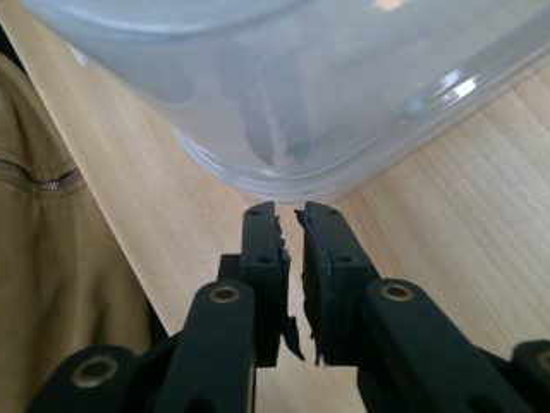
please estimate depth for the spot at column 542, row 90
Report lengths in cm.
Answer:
19.6 cm
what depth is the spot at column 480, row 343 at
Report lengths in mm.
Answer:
190 mm
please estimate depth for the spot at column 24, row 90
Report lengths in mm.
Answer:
279 mm
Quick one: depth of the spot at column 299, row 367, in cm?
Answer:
20.3 cm
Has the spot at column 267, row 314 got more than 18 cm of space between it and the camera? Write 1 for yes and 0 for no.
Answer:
0
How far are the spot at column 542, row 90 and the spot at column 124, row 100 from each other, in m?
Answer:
0.238 m
